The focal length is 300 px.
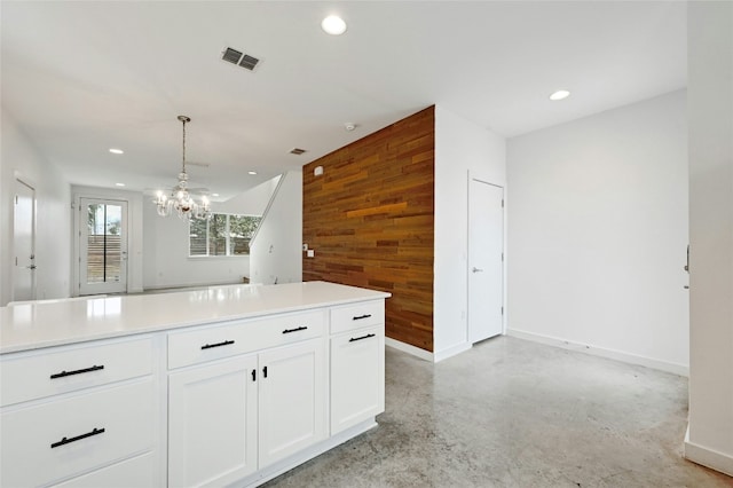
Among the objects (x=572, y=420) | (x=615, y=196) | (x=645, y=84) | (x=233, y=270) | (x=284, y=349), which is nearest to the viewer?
(x=284, y=349)

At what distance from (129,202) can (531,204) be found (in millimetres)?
9393

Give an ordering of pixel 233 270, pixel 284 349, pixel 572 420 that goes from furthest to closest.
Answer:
1. pixel 233 270
2. pixel 572 420
3. pixel 284 349

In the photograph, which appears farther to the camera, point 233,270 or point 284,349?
point 233,270

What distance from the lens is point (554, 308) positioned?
3752mm

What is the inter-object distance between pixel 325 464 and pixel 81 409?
1.21 metres

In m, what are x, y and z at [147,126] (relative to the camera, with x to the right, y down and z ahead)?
(-2.73, -1.46, 3.74)

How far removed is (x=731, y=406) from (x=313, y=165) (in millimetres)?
5397

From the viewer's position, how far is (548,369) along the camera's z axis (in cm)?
305

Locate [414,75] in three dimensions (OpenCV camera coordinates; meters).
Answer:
(0.42, -1.49, 2.65)

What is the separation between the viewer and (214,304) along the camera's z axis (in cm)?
165

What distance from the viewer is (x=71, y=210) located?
7254 millimetres

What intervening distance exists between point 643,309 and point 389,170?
10.2 feet

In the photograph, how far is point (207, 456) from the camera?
139cm

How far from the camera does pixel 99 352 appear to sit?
1154mm

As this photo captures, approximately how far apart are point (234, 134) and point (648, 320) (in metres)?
5.28

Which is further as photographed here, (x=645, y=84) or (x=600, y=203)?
(x=600, y=203)

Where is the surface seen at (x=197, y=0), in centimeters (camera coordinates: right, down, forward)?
(-102, -147, 182)

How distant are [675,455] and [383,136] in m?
3.77

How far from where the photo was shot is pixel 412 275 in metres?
3.47

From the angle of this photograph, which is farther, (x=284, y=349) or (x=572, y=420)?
(x=572, y=420)

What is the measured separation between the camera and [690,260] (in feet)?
5.93

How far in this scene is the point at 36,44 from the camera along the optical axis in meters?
2.18
